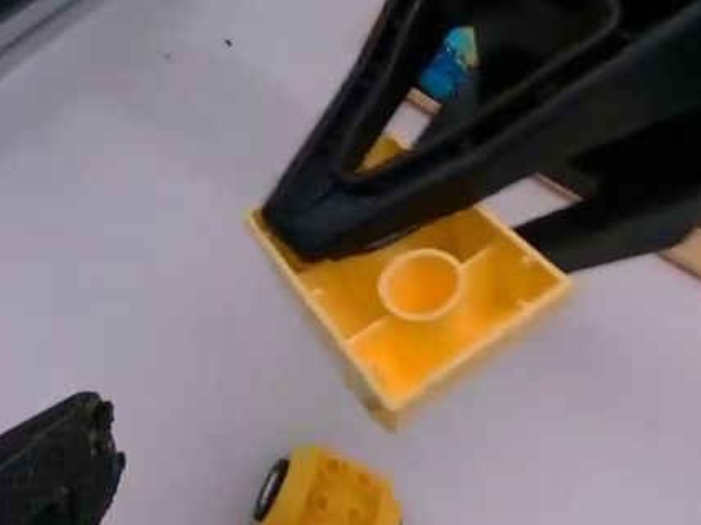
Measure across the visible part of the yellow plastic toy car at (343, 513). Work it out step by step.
Real size: about 6.2 cm
Edge pixels: (254, 513), (399, 513)
Size in the image = 399 - 254 = 145 px
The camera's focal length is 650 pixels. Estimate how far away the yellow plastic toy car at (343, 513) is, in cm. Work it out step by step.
Distance from the camera = focal length * real size / size in the image = 650 * 6.2 / 145 = 27.8 cm
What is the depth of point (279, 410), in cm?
31.7
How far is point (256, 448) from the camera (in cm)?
30.2
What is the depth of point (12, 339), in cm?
28.0
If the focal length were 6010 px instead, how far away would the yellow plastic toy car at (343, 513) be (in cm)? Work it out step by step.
Distance from the camera = focal length * real size / size in the image = 6010 * 6.2 / 145 = 257.0 cm
